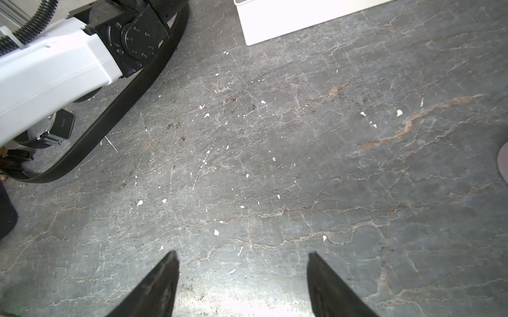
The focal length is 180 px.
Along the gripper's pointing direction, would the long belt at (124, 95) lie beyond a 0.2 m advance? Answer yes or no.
Yes.
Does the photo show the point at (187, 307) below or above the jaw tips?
Below.
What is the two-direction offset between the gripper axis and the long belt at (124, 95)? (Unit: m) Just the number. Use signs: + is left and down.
+0.262, -0.032
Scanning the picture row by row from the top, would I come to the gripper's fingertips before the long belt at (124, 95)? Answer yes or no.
No.
